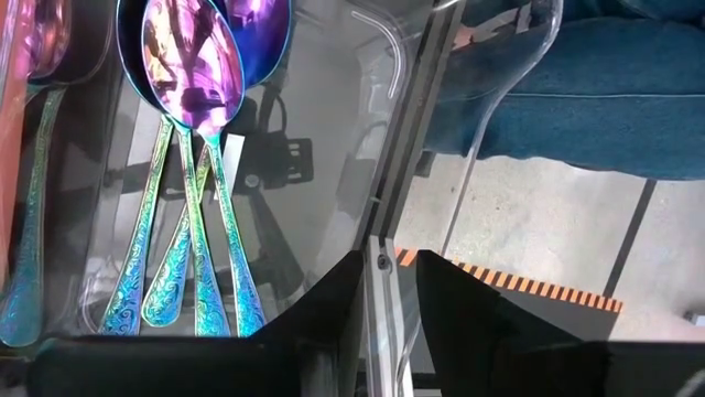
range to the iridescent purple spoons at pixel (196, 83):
17.3 centimetres
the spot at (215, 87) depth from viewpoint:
17.7 centimetres
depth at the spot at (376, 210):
24.7 centimetres
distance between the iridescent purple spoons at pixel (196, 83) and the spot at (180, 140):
3.3 centimetres
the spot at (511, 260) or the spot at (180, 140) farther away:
The spot at (511, 260)
